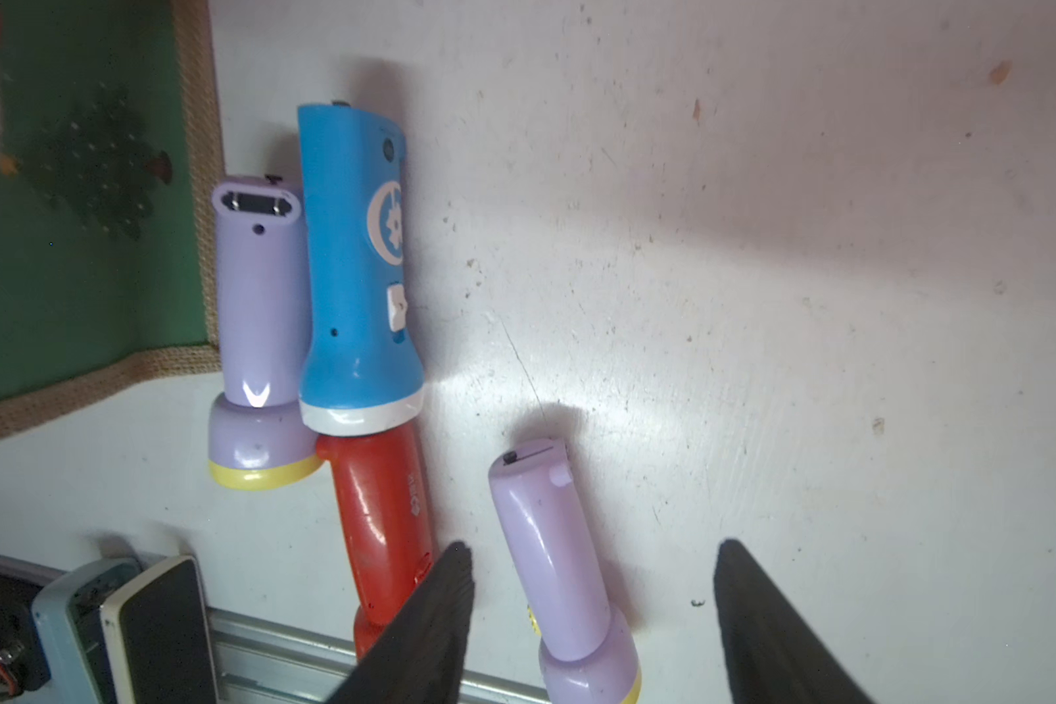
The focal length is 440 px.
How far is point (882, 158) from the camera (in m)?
0.176
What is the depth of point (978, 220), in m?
0.178
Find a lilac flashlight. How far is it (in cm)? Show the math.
Position in the image: (588, 659)
Opposite edges: (524, 591), (600, 569)
Apparent size = sqrt((600 - 524)**2 + (591 - 569)**2) = 79 px
Physical size ~ 3.4 cm
Depth = focal length * physical size / apparent size = 440 * 3.4 / 79 = 18.9 cm
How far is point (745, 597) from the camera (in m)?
0.079
